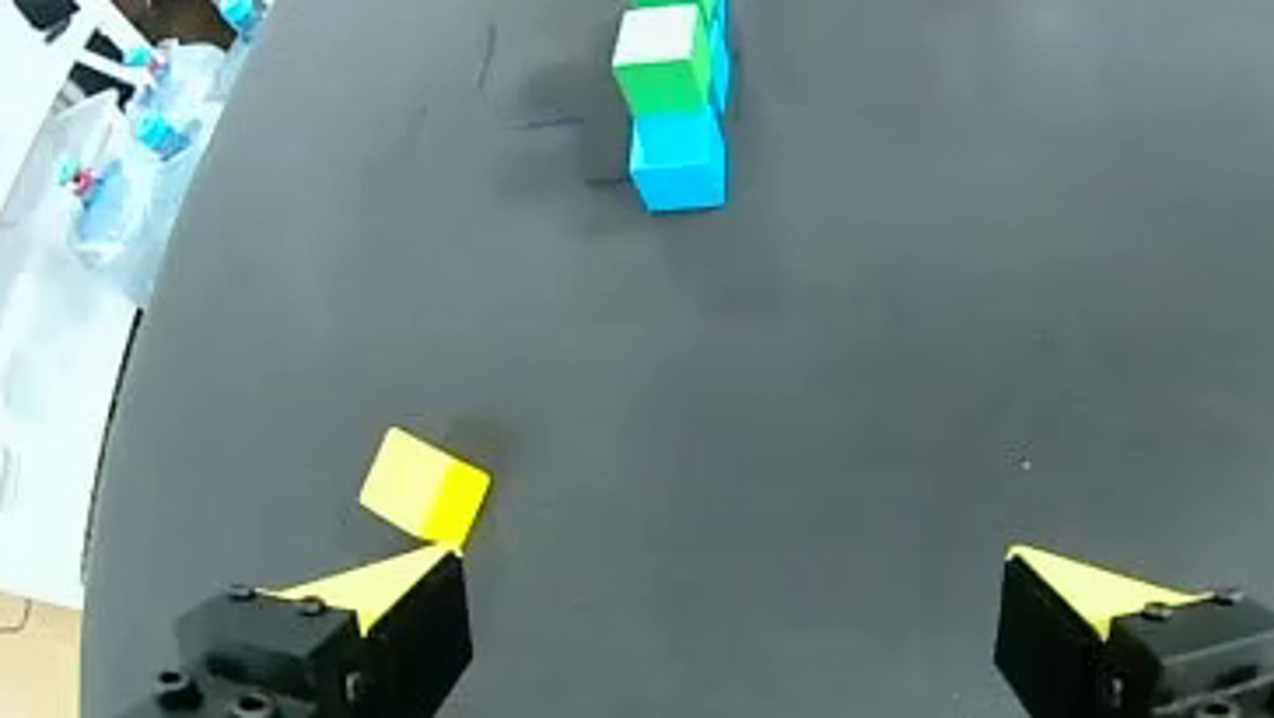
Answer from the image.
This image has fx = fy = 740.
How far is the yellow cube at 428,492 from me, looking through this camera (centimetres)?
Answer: 22.4
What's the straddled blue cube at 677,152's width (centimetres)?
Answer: 3.5
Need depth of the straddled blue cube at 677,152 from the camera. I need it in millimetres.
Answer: 268
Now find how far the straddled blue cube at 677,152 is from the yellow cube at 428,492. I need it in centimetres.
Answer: 14.9
